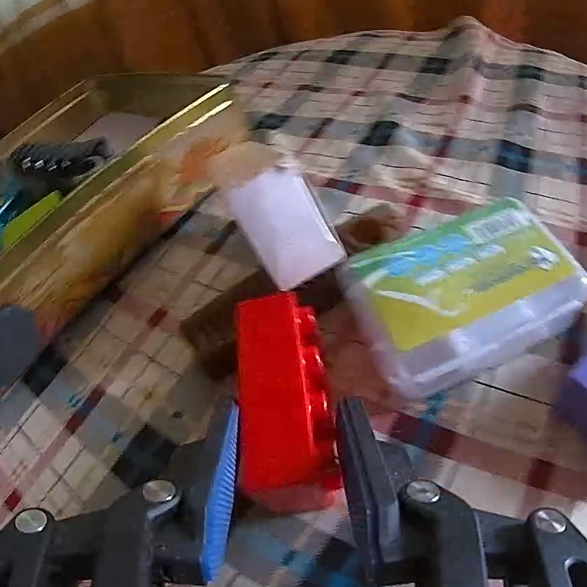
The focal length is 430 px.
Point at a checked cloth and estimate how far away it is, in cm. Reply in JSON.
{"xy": [89, 430], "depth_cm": 15.9}
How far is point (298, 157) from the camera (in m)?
0.242
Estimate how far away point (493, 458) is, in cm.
11.4
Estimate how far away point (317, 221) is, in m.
0.134
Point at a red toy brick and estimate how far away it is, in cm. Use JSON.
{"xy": [286, 434], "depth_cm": 10.7}
